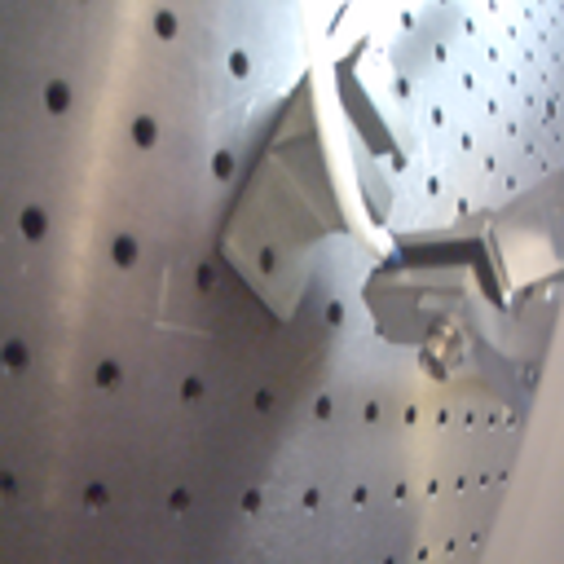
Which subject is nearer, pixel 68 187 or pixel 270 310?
pixel 68 187

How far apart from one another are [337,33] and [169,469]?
11.6 centimetres

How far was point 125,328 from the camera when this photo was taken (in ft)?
0.362

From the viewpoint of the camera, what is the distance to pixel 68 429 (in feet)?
0.334

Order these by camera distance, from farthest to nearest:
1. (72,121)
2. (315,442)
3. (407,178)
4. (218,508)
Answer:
(407,178) → (315,442) → (218,508) → (72,121)

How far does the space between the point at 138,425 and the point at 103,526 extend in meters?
0.022

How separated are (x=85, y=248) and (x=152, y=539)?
6.0 cm

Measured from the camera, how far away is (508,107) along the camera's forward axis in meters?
0.228

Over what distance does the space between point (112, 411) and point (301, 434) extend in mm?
61

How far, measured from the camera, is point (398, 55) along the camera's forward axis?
6.71 inches

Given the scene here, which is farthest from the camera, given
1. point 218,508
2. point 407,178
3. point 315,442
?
point 407,178

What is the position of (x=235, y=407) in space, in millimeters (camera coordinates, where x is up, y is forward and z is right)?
(-26, 130, -14)

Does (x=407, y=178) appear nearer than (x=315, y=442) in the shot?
No

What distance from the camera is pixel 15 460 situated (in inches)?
3.69

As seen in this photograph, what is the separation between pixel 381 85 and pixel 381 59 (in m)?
0.038

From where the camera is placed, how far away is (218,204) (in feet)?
0.412

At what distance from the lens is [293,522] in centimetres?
14.3

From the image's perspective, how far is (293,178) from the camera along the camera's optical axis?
0.136m

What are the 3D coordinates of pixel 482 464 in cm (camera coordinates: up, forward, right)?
(-6.9, 21.5, 10.0)

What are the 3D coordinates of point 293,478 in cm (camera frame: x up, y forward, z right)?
(-4.6, 14.3, 0.2)

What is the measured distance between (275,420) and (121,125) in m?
0.078

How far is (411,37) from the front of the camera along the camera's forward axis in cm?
17.6

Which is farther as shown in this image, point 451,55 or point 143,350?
point 451,55
